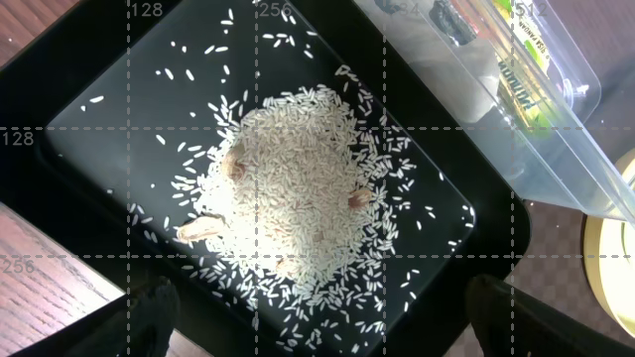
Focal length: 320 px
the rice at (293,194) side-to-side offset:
17 millimeters left.
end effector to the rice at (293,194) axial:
109 millimeters.
